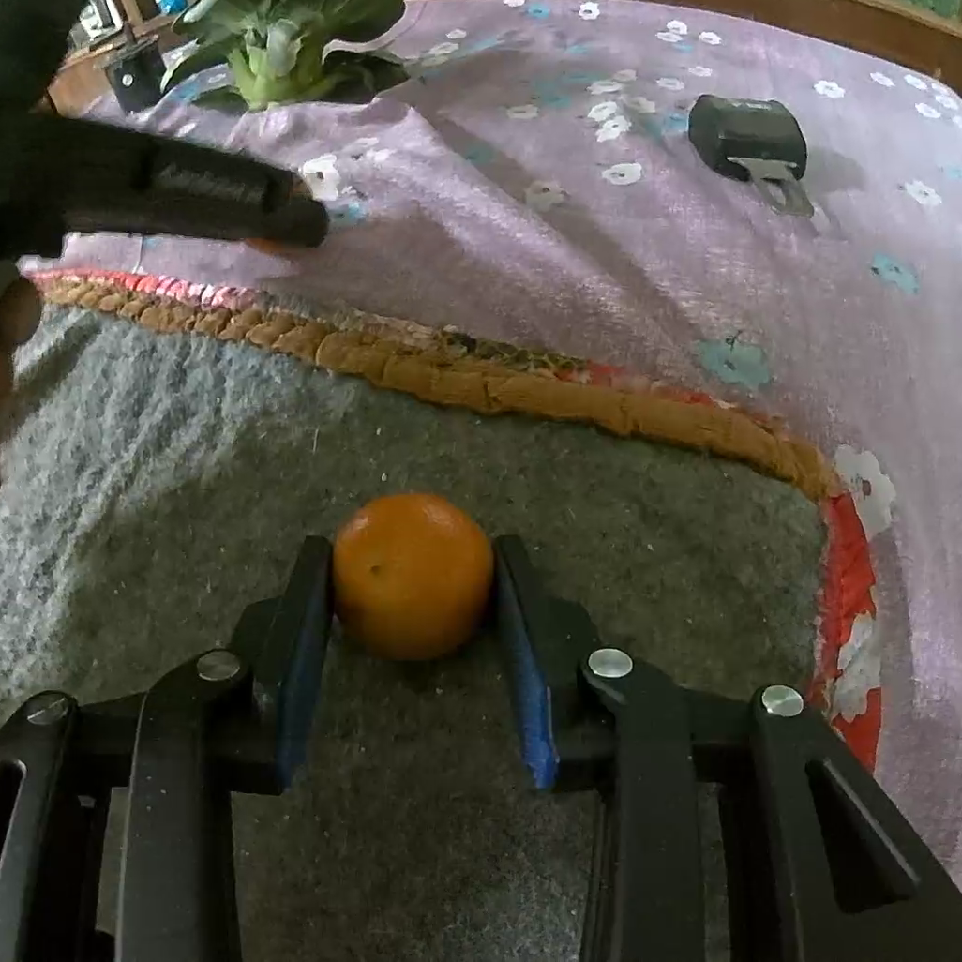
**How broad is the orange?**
Roughly 3.1 centimeters.

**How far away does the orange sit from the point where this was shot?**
The depth is 10.4 centimeters.

